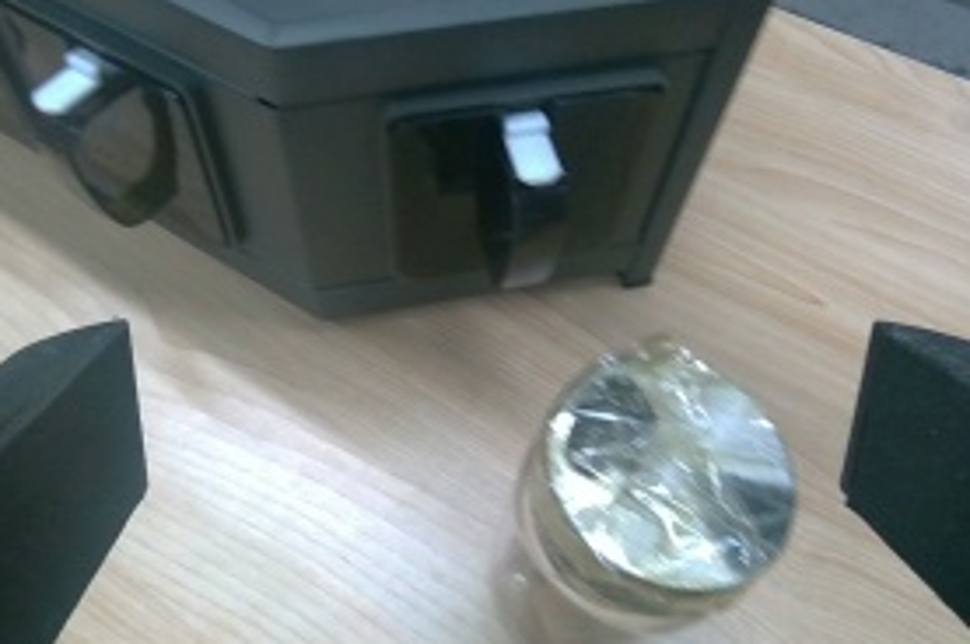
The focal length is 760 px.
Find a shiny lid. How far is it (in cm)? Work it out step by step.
Position in the image: (656, 498)
Edges: (608, 354), (690, 621)
Apparent size = sqrt((690 - 608)^2 + (621 - 354)^2) = 279 px
Actual size: about 5.3 cm
Distance from the camera = focal length * actual size / apparent size = 760 * 5.3 / 279 = 14.4 cm
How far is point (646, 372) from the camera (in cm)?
15.7
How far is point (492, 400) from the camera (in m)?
0.263
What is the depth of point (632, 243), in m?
0.265
